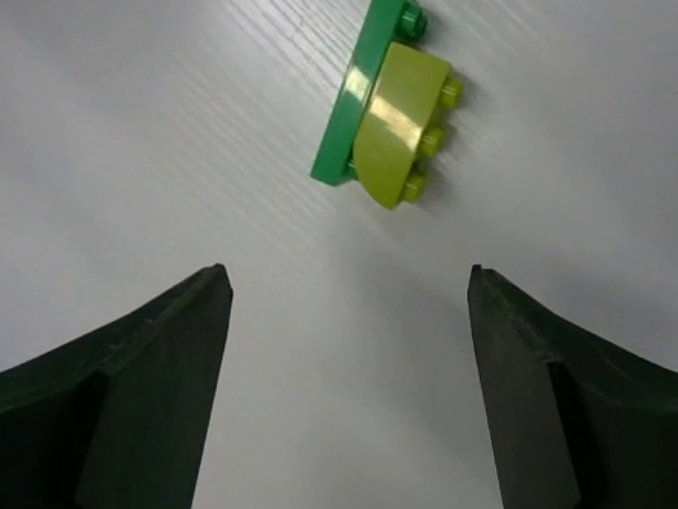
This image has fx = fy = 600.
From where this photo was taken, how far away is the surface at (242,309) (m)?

0.237 m

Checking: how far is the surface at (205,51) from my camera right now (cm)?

21.8 cm

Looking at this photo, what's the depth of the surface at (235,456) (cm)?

25.2 cm

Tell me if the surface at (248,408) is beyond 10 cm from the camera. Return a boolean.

true

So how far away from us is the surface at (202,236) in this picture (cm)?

23.4 cm

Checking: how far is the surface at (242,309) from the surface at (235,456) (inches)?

2.5 in

